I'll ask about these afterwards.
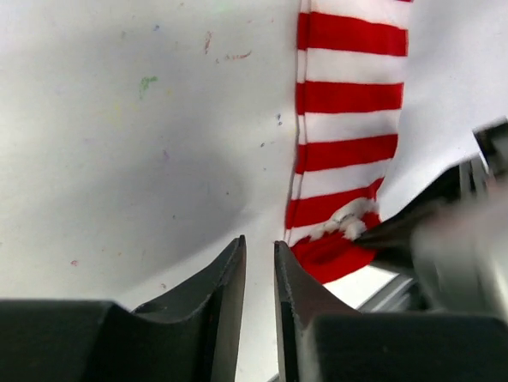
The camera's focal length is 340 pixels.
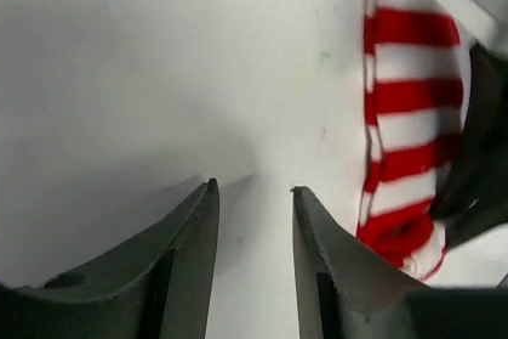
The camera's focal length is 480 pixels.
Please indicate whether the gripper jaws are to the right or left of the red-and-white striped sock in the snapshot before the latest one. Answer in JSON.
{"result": "left"}
